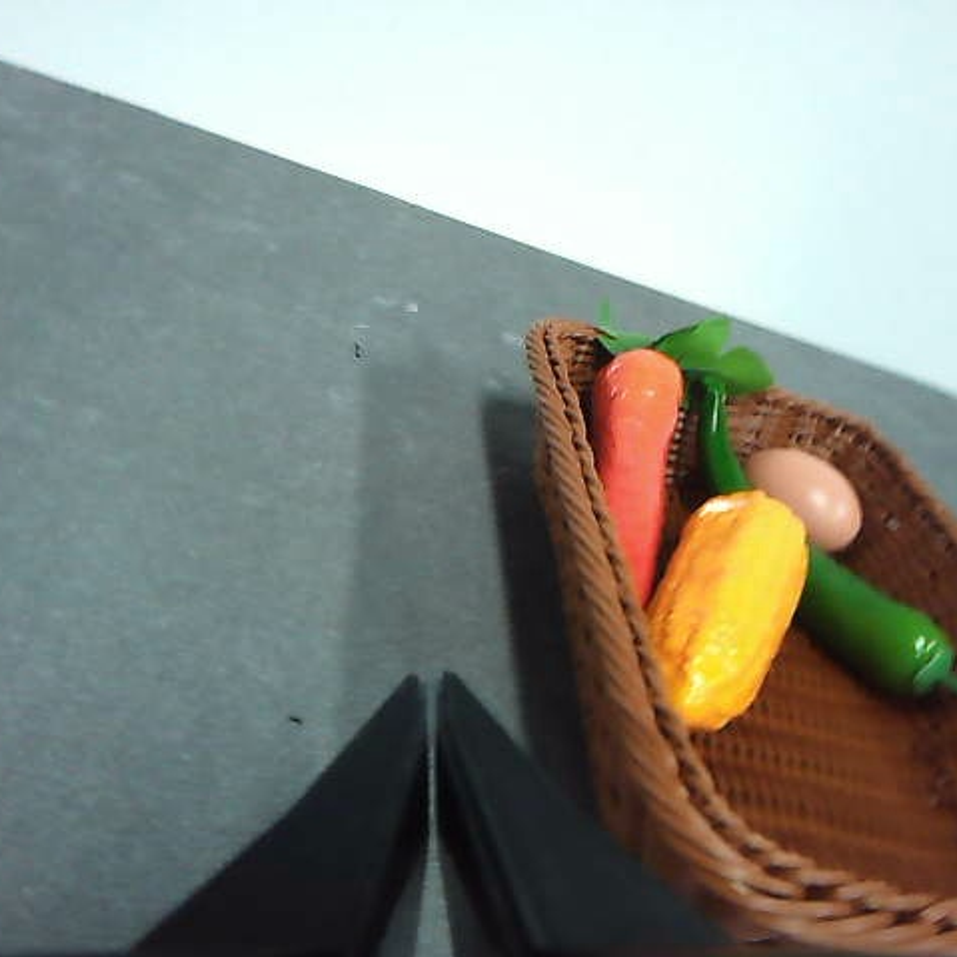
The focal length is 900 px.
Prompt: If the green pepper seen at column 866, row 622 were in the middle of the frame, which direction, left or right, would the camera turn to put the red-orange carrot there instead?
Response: left

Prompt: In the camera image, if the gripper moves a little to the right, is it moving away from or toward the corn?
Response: toward

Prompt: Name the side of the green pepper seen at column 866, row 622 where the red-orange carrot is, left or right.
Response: left

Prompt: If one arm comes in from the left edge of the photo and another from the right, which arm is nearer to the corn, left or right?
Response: right

